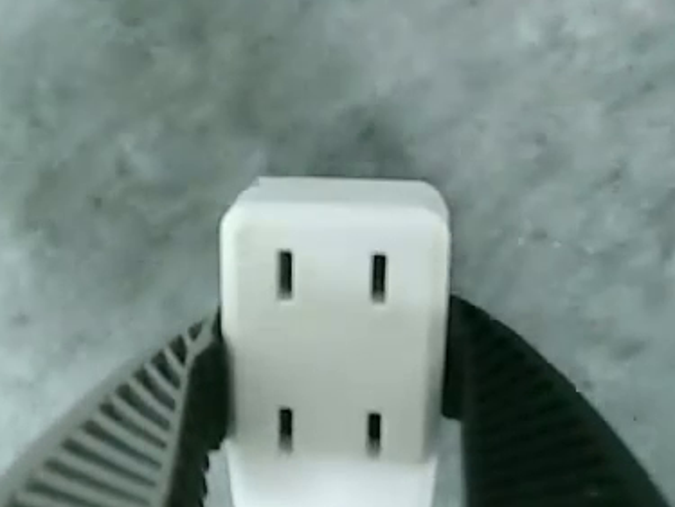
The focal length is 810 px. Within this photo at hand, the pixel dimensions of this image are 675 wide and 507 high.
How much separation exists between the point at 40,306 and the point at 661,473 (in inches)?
4.53

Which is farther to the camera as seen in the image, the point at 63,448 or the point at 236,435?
the point at 236,435

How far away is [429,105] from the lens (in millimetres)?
129

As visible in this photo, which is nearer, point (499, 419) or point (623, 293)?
point (499, 419)

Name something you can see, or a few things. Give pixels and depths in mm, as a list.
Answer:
- white socket (333, 247): 109 mm

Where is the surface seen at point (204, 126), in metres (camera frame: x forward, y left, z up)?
(0.139, 0.023, 0.022)

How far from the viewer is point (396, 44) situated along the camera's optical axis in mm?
128

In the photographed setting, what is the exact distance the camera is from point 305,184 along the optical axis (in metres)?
0.118

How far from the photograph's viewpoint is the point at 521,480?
88 mm

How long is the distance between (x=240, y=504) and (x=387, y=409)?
0.089 feet

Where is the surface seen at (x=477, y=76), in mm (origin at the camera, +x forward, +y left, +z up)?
(126, -22, 28)

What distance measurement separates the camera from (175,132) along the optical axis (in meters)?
0.140

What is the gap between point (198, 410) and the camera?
0.107 m

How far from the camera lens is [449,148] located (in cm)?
13.1

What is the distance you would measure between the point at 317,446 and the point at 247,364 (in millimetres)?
16

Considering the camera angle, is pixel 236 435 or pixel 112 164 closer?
pixel 236 435

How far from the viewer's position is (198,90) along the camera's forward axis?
137 millimetres

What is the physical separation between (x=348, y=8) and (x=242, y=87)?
0.023 m
